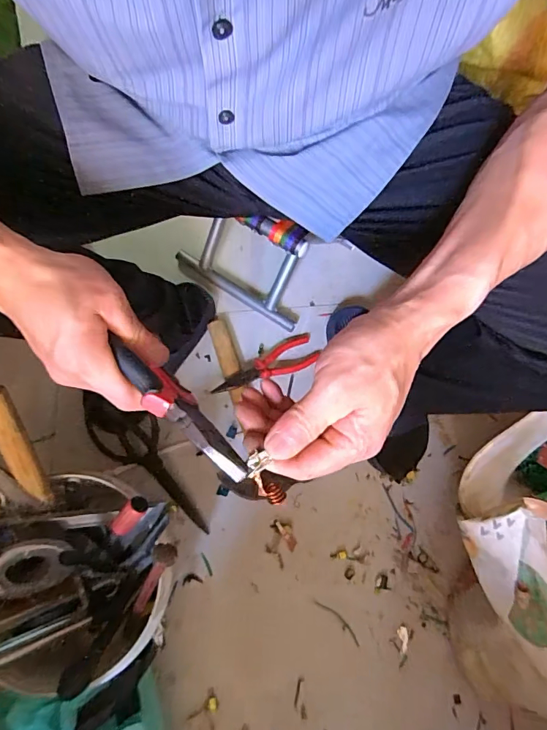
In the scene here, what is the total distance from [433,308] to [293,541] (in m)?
0.49

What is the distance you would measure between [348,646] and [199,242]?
2.215 feet

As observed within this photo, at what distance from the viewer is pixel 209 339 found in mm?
750

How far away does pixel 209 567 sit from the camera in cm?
65.2

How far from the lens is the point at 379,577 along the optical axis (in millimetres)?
648

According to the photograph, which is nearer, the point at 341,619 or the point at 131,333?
the point at 131,333

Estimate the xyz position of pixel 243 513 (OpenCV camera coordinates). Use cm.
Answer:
(-4.5, 22.5, 67.8)

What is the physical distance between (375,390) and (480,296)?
9.8cm

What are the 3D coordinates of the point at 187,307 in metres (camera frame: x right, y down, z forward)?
(-0.137, -0.091, 0.710)

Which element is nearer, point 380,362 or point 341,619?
point 380,362

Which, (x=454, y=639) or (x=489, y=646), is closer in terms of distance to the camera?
(x=489, y=646)

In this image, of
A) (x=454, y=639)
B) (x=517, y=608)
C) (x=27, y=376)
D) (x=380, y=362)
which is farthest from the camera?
(x=27, y=376)

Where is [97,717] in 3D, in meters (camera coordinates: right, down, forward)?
(-0.183, 0.366, 0.464)

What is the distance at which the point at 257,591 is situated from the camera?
2.112 ft

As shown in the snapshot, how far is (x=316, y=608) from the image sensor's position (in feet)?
2.08

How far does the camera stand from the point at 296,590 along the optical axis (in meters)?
0.64

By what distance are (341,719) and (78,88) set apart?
0.78 meters

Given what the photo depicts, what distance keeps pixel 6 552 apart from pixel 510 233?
54.2 cm

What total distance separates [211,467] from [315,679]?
32.0cm

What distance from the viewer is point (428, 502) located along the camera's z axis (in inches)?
26.67

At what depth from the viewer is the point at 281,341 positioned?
2.493 feet

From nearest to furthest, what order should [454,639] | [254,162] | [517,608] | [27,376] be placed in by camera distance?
[254,162]
[517,608]
[454,639]
[27,376]

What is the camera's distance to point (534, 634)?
1.427 feet
